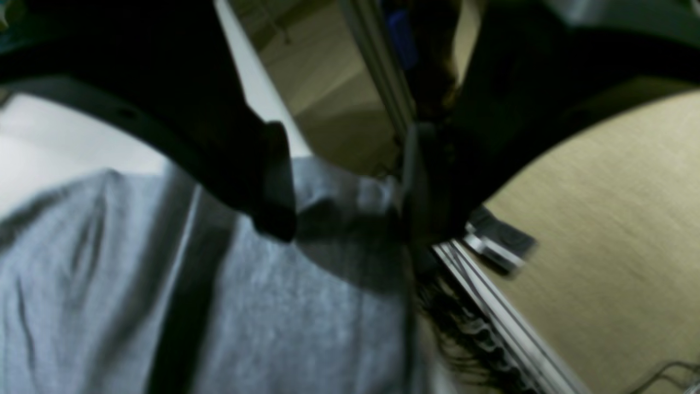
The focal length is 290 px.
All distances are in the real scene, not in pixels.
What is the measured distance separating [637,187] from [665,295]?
0.26 m

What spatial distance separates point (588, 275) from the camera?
645mm

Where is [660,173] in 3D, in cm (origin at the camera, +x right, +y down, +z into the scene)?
(74.4, -5.7, 69.9)

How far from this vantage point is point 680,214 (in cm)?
63.9

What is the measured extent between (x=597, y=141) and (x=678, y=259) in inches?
13.56

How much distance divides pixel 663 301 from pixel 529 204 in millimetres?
314

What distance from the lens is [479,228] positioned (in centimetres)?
74.2

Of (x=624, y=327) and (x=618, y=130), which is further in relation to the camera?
(x=618, y=130)

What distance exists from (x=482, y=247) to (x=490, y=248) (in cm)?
1.9

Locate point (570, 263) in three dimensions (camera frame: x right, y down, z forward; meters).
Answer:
(0.495, 0.149, 0.669)

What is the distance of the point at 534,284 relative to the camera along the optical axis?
0.67 m

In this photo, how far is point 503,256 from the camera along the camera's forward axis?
0.69 metres

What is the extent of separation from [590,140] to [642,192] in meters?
0.18

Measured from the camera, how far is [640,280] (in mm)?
606

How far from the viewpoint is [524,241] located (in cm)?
69.8

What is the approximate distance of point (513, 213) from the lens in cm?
77.4

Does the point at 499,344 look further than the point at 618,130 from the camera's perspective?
No

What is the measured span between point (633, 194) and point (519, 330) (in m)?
0.45

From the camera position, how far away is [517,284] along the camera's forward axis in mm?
682

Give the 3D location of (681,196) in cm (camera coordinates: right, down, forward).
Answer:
(75.6, -0.2, 65.6)
